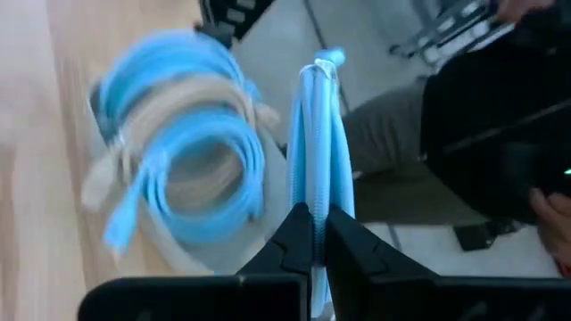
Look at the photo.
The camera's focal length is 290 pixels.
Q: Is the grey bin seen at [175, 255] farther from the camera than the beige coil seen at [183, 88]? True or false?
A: True.
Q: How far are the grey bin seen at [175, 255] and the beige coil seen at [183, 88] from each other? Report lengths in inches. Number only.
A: 6.2
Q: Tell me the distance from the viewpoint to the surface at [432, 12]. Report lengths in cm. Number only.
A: 350.2
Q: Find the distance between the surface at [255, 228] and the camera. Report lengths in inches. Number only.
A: 13.8
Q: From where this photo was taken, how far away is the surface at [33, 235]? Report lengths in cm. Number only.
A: 22.3
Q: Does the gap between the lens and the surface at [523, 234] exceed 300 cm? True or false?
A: True.
